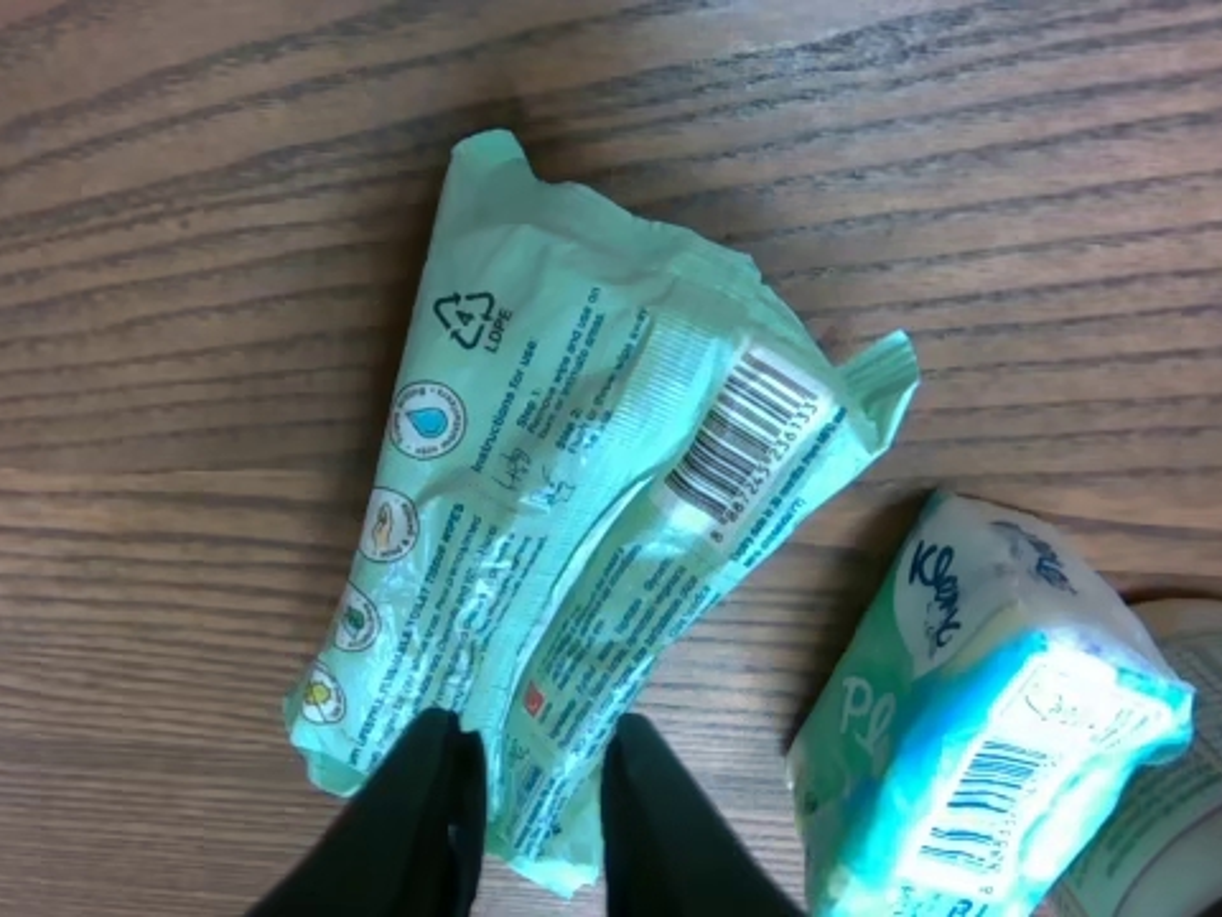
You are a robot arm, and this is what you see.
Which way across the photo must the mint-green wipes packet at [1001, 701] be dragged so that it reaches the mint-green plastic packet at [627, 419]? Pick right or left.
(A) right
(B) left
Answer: (B) left
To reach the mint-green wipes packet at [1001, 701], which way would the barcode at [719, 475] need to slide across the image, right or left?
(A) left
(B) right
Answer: (B) right
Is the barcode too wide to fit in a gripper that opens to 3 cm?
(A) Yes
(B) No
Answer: (B) No
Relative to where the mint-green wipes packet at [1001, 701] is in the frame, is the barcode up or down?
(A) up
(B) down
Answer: (A) up
